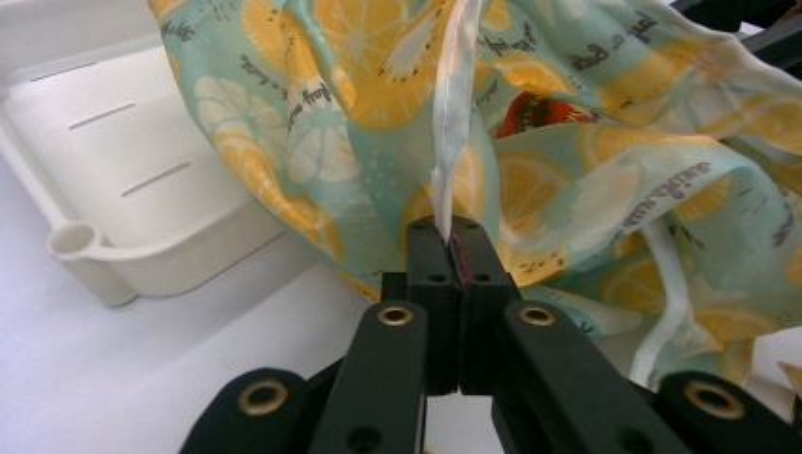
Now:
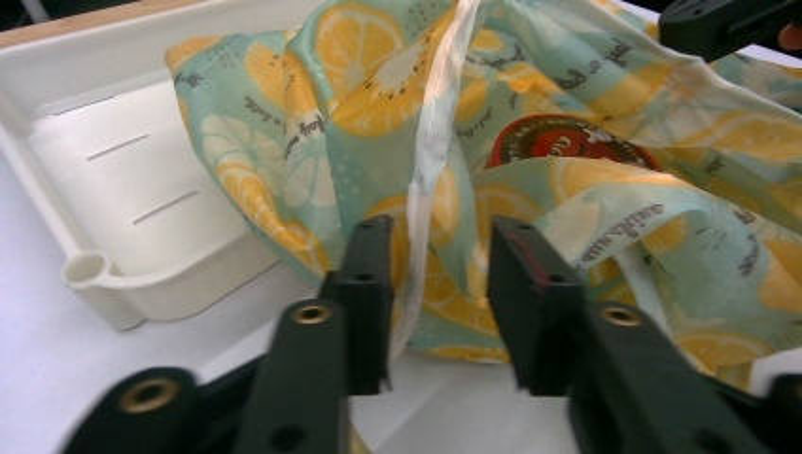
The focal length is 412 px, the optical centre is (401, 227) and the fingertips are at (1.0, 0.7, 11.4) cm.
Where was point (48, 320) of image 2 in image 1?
[33, 295]
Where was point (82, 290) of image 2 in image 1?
[70, 262]
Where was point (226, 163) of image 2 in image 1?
[224, 132]
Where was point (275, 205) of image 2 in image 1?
[278, 180]
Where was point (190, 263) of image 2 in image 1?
[186, 235]
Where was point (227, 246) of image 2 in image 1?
[225, 218]
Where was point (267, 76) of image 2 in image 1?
[265, 33]
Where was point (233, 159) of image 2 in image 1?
[232, 128]
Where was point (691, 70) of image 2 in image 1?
[722, 49]
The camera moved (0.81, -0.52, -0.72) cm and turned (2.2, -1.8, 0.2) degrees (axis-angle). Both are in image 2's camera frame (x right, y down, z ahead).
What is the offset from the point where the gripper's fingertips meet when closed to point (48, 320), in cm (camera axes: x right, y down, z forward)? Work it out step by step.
In image 1: (33, 295)
Lens distortion: small
Corrected for the turn = (33, 295) rotated by (-2.2, 1.8, -0.2) degrees = (53, 311)
Shift in y = 311 - 320 = -9 px, too small to triangulate
Depth ≈ 17.5 cm
Right of the camera ≈ -15.2 cm
Down from the camera ≈ 4.0 cm
Offset = (right, down, depth) - fingertips = (-15.2, 4.0, 17.5) - (1.0, 0.7, 11.4) = (-16.2, 3.3, 6.1) cm
Would the fingertips close on that exact spot? no
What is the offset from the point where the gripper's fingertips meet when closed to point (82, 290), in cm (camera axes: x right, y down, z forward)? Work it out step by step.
In image 1: (70, 262)
Lens distortion: small
Corrected for the turn = (70, 262) rotated by (-2.2, 1.8, -0.2) degrees = (90, 278)
Shift in y = 278 - 290 = -12 px
Pixels from centre = 278 - 227 = 51 px
Depth = (focal length × move down - pixels from centre × move ahead) / shift = (412 × (-0.52) - 51 × (-0.72)) / (-12) = (-214.24 - (-36.72)) / (-12) = -177.52 / (-12) = 14.8 cm
Right of the camera = (x - centre x) × depth / focal length = (82 - 401) × 14.8 / 412 = -11.5 cm
Down from the camera = (y - centre y) × depth / focal length = (290 - 227) × 14.8 / 412 = 2.3 cm
Offset = (right, down, depth) - fingertips = (-11.5, 2.3, 14.8) - (1.0, 0.7, 11.4) = (-12.5, 1.6, 3.4) cm
Would the fingertips close on that exact spot? no
